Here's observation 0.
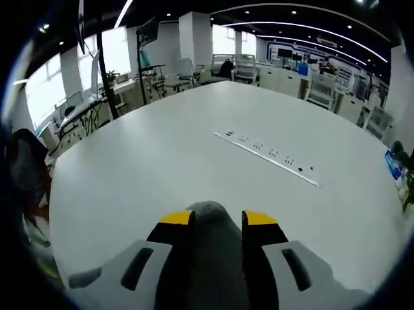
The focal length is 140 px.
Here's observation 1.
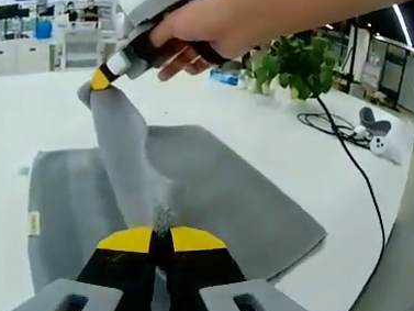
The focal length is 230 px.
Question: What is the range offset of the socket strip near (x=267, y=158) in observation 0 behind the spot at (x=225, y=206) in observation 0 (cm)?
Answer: 8.1 centimeters

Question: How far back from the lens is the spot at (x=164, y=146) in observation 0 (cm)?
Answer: 32.9 centimeters

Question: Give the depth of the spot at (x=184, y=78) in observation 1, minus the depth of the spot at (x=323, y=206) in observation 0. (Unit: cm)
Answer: 83.9 centimeters

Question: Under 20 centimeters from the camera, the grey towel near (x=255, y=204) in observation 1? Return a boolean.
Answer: false

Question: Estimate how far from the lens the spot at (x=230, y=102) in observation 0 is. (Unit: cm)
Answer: 56.2 centimeters

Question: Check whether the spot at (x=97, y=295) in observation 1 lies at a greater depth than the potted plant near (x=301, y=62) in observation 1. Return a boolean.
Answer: false

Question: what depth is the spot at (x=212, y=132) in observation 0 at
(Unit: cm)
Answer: 37.3 centimeters

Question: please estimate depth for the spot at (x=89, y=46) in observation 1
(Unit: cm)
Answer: 220.9 centimeters

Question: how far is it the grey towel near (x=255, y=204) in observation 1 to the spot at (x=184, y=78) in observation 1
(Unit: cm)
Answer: 80.7 centimeters

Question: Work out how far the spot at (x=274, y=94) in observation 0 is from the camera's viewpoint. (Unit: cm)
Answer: 68.8 centimeters

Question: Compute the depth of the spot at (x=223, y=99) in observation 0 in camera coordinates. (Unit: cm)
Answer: 58.6 centimeters

